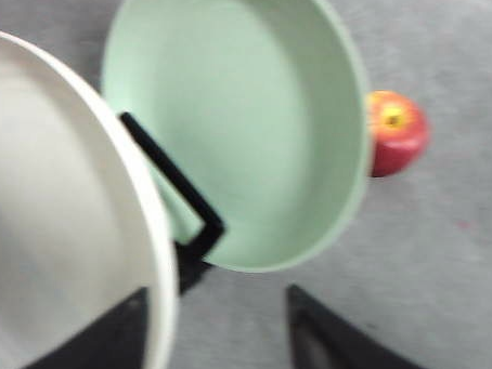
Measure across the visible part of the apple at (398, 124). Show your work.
Actual span ≈ 6.9 cm
Endpoints: (397, 93), (401, 170)
Apparent span = √((401 - 397)² + (170 - 93)²) = 77 px
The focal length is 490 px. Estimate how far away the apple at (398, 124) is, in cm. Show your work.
Depth = focal length × actual span / apparent span = 490 × 6.9 / 77 = 43.9 cm
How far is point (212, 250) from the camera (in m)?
0.332
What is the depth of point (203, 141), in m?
0.342
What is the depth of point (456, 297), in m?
0.434
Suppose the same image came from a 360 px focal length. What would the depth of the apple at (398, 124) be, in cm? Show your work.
Depth = focal length × actual span / apparent span = 360 × 6.9 / 77 = 32.3 cm
